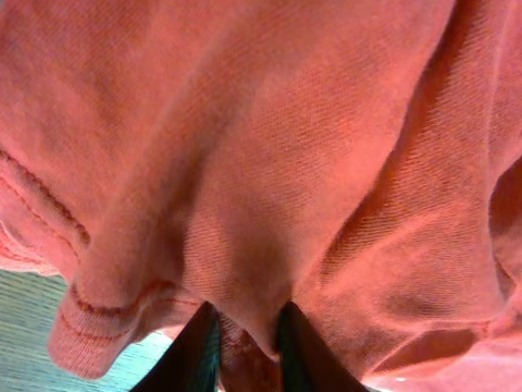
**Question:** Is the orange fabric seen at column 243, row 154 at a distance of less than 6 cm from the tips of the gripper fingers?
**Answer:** yep

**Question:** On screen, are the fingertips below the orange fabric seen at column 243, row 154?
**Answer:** yep

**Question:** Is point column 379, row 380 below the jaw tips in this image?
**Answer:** yep

